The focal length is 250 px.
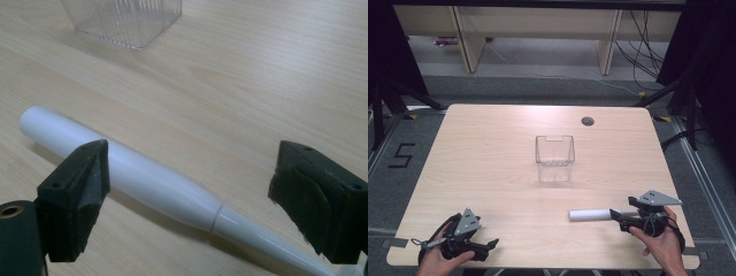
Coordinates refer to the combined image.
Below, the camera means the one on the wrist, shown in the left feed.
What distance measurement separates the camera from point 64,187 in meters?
0.06

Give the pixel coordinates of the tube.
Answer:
(127, 169)

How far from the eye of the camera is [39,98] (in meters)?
0.21

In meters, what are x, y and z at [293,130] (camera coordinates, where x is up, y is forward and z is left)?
(0.005, 0.182, -0.078)

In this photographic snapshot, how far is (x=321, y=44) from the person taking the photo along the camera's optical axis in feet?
0.78

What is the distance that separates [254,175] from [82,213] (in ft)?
0.39

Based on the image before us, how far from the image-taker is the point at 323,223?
0.244 feet

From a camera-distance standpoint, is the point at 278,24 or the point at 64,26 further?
the point at 64,26

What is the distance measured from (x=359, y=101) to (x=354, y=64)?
0.144 ft

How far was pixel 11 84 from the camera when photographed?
0.742ft

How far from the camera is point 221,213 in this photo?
13.5 cm

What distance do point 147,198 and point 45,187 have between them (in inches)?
3.36

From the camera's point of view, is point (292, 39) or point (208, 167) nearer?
point (208, 167)

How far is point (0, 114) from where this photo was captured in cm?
20.4

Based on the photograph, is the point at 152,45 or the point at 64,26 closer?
the point at 152,45

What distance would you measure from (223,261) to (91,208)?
8.8 centimetres

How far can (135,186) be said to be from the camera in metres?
0.14

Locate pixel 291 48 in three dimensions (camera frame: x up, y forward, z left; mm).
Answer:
(84, 237, -99)
